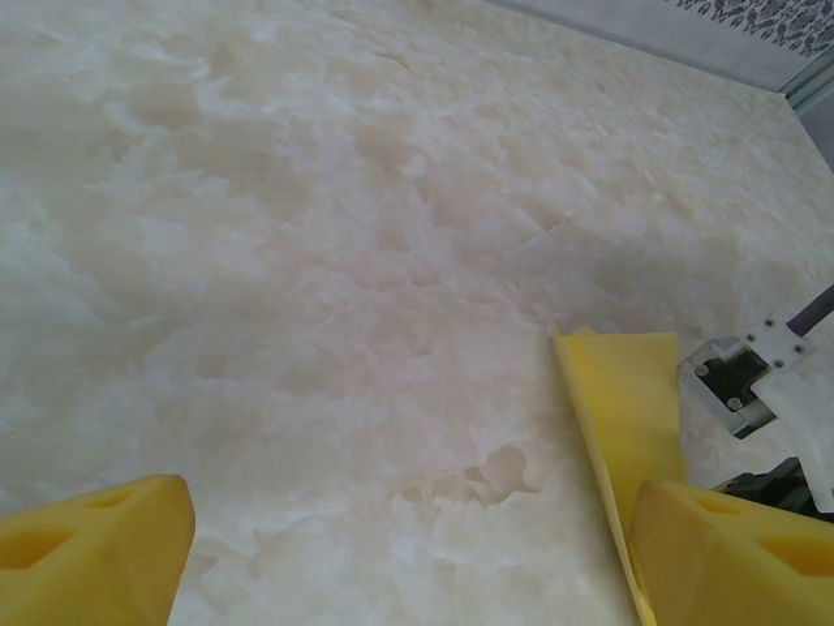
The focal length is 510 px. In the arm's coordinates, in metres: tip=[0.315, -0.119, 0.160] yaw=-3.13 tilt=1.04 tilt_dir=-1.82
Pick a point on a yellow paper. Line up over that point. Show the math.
Yellow paper: pixel (623, 411)
Going straight down, the gripper lands at: (265, 564)
Offset right in the picture ≈ 0.185 m
Offset up in the picture ≈ 0.086 m
Picture right, in the arm's axes = (cos(yaw), sin(yaw)) = (cos(-3.13), sin(-3.13)) = (-1.000, -0.012)
Picture up, in the arm's axes = (-sin(yaw), cos(yaw)) = (0.012, -1.000)
Move = offset right × picture right + offset up × picture up = 0.185 × (-1.000, -0.012) + 0.086 × (0.012, -1.000) = (-0.184, -0.088) m
New position = tip + move = (0.315, -0.119) + (-0.184, -0.088) = (0.131, -0.207) m
Distance to move = √((-0.184)² + (-0.088)²) = 0.204 m
Already lined up (within 0.02 m)? 0.204 ≥ 0.02, so no
